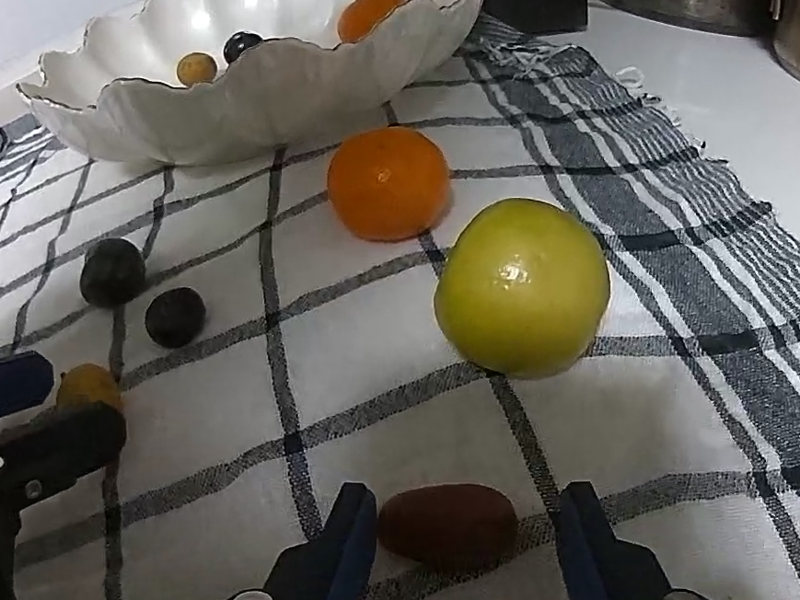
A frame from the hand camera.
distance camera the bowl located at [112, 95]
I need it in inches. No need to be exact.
Roughly 7 in from the viewpoint.
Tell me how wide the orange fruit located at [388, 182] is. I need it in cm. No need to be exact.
4 cm, roughly.
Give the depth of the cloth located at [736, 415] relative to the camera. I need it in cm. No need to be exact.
15 cm from the camera.
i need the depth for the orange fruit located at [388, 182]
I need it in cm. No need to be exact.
Around 19 cm.
